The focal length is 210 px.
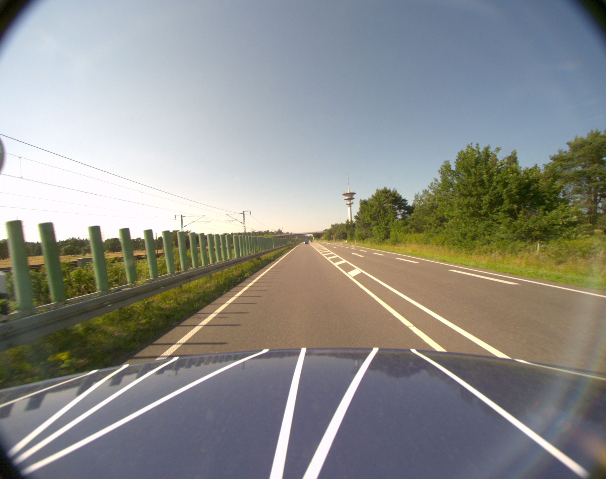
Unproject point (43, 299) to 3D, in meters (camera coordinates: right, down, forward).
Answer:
(-3.80, 0.84, 3.10)

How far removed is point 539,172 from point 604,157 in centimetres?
3744

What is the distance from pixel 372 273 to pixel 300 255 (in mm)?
12477

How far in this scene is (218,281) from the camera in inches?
331

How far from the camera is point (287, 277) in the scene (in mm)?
9561

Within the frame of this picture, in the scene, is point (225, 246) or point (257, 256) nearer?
point (225, 246)

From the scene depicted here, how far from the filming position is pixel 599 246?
321 inches

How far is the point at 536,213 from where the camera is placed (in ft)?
44.2

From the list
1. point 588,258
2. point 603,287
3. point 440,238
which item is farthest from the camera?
point 440,238

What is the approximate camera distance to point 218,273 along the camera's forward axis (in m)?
8.20

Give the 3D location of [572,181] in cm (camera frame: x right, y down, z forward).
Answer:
(4759, -1070, 3772)

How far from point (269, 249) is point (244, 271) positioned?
11.0 m

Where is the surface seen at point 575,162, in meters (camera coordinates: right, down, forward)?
(42.44, -12.44, 33.35)

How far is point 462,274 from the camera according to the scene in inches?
361

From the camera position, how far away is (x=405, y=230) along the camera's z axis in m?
28.5

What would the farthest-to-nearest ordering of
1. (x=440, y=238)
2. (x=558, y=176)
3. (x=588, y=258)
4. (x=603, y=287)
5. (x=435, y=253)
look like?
1. (x=440, y=238)
2. (x=435, y=253)
3. (x=558, y=176)
4. (x=588, y=258)
5. (x=603, y=287)

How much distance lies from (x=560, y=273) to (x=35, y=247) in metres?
14.6

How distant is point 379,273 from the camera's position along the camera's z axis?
1002cm

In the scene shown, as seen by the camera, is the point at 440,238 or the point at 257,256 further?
the point at 440,238

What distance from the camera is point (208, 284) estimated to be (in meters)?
7.75

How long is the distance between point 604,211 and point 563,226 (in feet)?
132

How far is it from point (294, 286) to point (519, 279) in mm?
8189

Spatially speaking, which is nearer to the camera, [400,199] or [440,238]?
[440,238]
